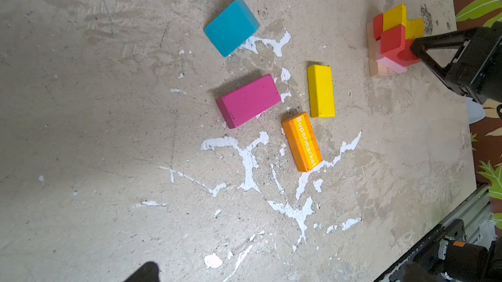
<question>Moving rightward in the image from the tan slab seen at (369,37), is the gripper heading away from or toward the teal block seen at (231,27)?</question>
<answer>away from</answer>
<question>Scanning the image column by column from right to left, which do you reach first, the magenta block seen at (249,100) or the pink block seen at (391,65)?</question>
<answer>the pink block</answer>
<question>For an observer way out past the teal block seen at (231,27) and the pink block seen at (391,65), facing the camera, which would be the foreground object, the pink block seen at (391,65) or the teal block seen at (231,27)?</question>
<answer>the pink block</answer>
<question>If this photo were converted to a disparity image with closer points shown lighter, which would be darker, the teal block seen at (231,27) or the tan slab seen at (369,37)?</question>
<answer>the tan slab</answer>
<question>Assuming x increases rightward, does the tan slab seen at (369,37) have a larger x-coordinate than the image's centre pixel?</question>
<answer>yes</answer>
